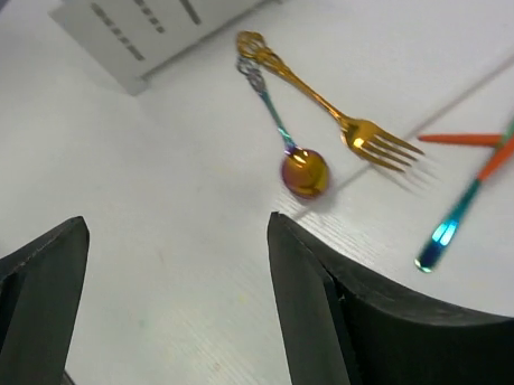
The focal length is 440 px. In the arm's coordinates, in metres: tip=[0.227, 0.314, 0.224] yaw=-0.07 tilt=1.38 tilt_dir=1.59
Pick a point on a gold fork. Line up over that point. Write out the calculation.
Gold fork: at (326, 111)
Spot straight below the gripper: (303, 315)
Offset right in the picture ≈ 0.040 m
Offset up in the picture ≈ 0.153 m
Picture right, in the arm's axes = (cos(yaw), sin(yaw)) = (cos(-0.07), sin(-0.07)) = (0.998, -0.070)
Picture up, in the arm's axes = (-sin(yaw), cos(yaw)) = (0.070, 0.998)
Move = offset right × picture right + offset up × picture up = 0.040 × (0.998, -0.070) + 0.153 × (0.070, 0.998) = (0.051, 0.150) m
Target = tip + move = (0.227, 0.314) + (0.051, 0.150) = (0.278, 0.464) m
Length of the move = √(0.051² + 0.150²) = 0.158 m
Lined up already (within 0.02 m)? 0.158 ≥ 0.02, so no
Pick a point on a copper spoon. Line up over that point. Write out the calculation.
Copper spoon: at (304, 172)
Spot straight below the gripper: (303, 315)
Offset right in the picture ≈ 0.018 m
Offset up in the picture ≈ 0.096 m
Picture right, in the arm's axes = (cos(yaw), sin(yaw)) = (cos(-0.07), sin(-0.07)) = (0.998, -0.070)
Picture up, in the arm's axes = (-sin(yaw), cos(yaw)) = (0.070, 0.998)
Move = offset right × picture right + offset up × picture up = 0.018 × (0.998, -0.070) + 0.096 × (0.070, 0.998) = (0.025, 0.095) m
Target = tip + move = (0.227, 0.314) + (0.025, 0.095) = (0.252, 0.409) m
Length of the move = √(0.025² + 0.095²) = 0.098 m
Lined up already (within 0.02 m)? 0.098 ≥ 0.02, so no
